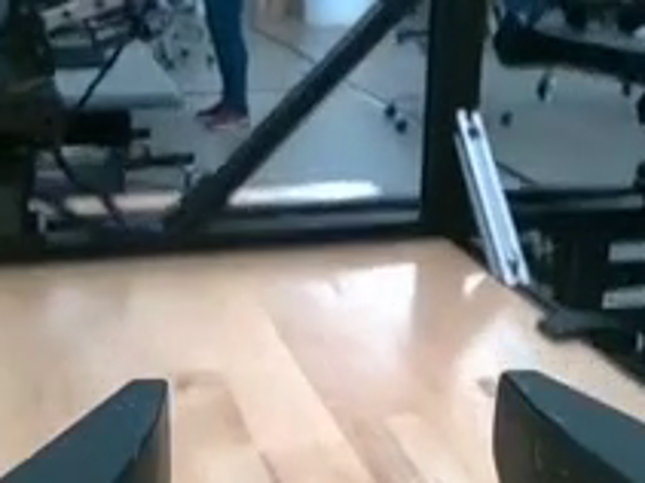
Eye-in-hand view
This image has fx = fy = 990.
I want to know how far the point at 606,200 is from the point at 612,157.
[A] 3.74 m [B] 2.63 m
[A] 3.74 m
From the camera, how far is the point at 612,157?
[A] 11.49 m [B] 4.49 m [C] 2.80 m [D] 7.18 m
[B] 4.49 m
Where along the depth axis is the point at 453,203, counting from the camera?
[A] 1.24 m [B] 0.84 m
[B] 0.84 m
Depth reading at the point at 530,233?
[A] 1.49 m [B] 0.50 m [C] 2.57 m [D] 0.87 m
[D] 0.87 m
How distant is the point at 453,203 from the point at 380,166?
[A] 2.90 m [B] 6.12 m
[A] 2.90 m
Kindly provide the distance between the point at 533,145 and the point at 41,19.
[A] 7.02 m [B] 4.26 m [C] 11.57 m
[B] 4.26 m
How far away does the point at 41,19 sit from the point where this was shot?
[A] 0.13 m [B] 0.27 m [C] 0.56 m
[C] 0.56 m
Which sits in front relative to the camera, the point at 533,145 or the point at 380,166?
[A] the point at 533,145 [B] the point at 380,166
[B] the point at 380,166
